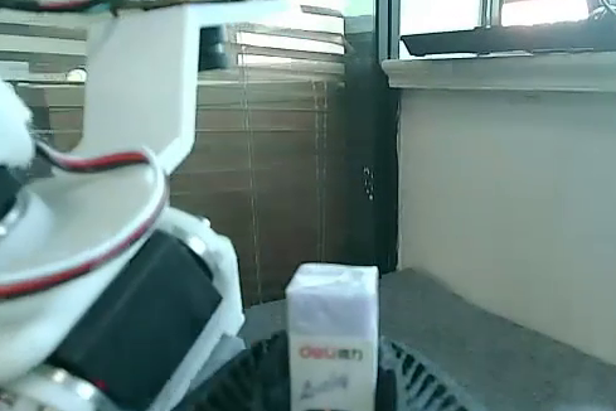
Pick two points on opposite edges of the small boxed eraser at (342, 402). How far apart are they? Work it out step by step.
Actual size ≈ 1.7 cm
Endpoints: (290, 402), (376, 402)
Size in pixels = 376 - 290 = 86 px
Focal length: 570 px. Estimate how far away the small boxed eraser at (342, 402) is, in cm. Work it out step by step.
Distance from the camera = focal length * actual size / size in pixels = 570 * 1.7 / 86 = 11.3 cm
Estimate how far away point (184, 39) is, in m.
0.123
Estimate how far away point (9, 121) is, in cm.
9.5
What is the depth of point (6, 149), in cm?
9.6
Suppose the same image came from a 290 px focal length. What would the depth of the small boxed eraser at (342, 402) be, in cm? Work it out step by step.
Distance from the camera = focal length * actual size / size in pixels = 290 * 1.7 / 86 = 5.7 cm
